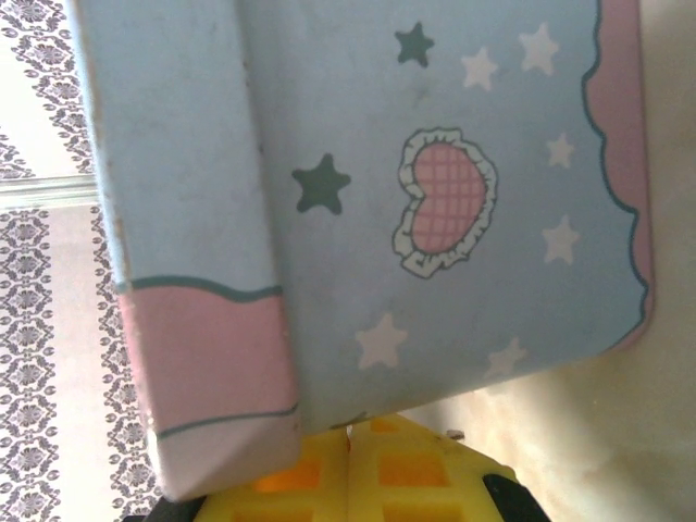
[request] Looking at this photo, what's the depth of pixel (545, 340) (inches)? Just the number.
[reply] 2.6
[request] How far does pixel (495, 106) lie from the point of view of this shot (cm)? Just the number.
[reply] 6.0
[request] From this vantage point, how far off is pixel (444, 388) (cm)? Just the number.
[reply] 6.4
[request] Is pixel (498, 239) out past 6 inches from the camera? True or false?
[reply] False
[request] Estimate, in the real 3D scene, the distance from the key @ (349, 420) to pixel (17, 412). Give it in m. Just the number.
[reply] 0.763
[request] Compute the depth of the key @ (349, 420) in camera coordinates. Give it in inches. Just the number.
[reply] 2.4
